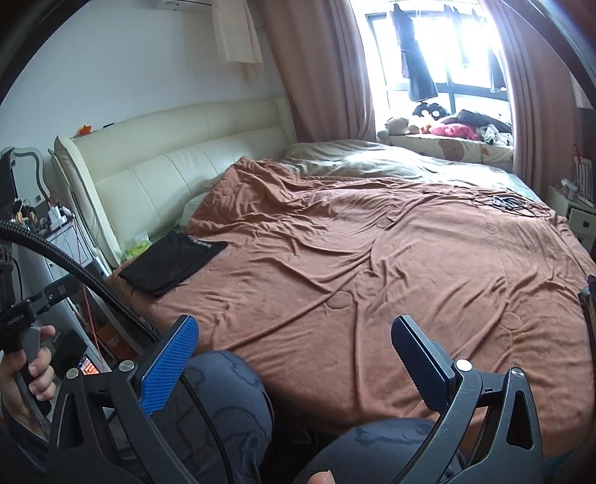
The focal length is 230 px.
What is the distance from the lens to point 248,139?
1.622 metres

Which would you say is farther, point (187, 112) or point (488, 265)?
point (187, 112)

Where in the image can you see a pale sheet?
[373,162]

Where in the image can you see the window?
(438, 47)

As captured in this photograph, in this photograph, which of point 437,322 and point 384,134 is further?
point 384,134

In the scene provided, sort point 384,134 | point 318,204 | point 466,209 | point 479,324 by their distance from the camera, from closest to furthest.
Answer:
point 479,324
point 466,209
point 318,204
point 384,134

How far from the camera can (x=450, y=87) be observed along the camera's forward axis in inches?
54.84

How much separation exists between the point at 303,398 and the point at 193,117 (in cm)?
156.1

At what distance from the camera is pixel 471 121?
122.2cm

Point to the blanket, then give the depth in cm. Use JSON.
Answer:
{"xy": [373, 261], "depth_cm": 52.3}

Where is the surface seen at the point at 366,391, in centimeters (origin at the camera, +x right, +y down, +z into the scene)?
(9.4, 18.6, 27.1)

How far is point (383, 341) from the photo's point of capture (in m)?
0.337

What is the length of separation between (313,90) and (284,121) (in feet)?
1.248

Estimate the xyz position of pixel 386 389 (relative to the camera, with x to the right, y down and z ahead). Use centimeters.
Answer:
(12.1, 18.3, 26.6)

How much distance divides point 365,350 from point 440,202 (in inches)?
24.70

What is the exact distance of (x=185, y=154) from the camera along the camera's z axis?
1207mm

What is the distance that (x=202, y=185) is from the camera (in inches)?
51.45

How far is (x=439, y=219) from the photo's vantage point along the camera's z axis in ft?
2.018

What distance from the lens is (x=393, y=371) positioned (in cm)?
28.7

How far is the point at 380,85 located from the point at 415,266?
201.7 centimetres
